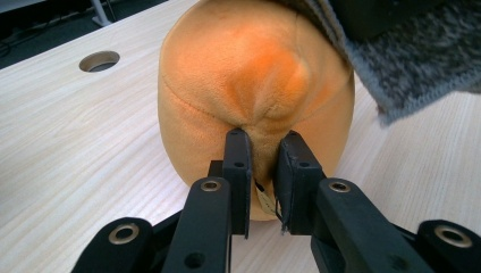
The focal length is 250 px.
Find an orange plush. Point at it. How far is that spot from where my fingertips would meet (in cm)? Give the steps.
Where the fingertips would meet: pixel (261, 153), depth ≈ 11.4 cm
Orange plush: pixel (255, 74), depth ≈ 8.1 cm
Forward = object depth − fingertip depth = 8.1 − 11.4 = -3.3 cm
Right of the fingertips ≈ -0.5 cm
Down from the fingertips ≈ -2.8 cm
Distance = √(forward² + right² + down²) = √((-3.3)² + (-0.5)² + (-2.8)²) = 4.4 cm
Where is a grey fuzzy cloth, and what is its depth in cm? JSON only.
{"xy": [414, 64], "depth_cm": 9.4}
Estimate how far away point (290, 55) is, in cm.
8.0
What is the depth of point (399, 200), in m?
0.182
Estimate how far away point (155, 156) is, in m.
0.211
